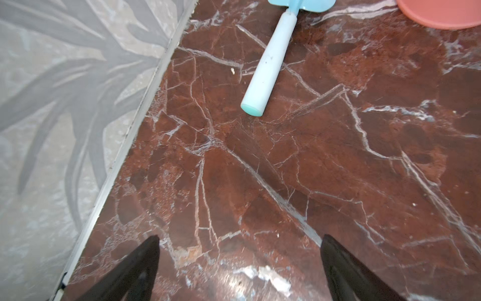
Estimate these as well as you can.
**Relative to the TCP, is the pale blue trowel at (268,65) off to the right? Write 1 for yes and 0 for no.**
1

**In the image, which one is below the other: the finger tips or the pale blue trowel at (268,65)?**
The finger tips.

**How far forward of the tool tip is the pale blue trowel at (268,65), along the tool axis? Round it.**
13 cm.

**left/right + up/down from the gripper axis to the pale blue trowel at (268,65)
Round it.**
Right by 3 cm; up by 8 cm.

